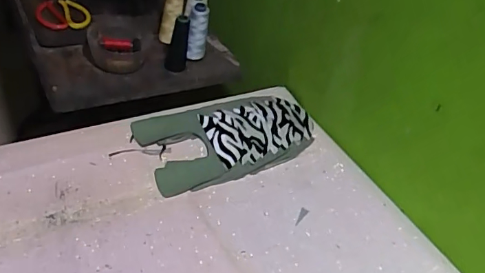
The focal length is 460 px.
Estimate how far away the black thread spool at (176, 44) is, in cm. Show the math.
Edge pixels: (186, 15), (173, 72)
Actual size: about 10.8 cm
Apparent size = sqrt((186 - 173)^2 + (72 - 15)^2) = 58 px
Distance = focal length * actual size / apparent size = 460 * 10.8 / 58 = 85.7 cm
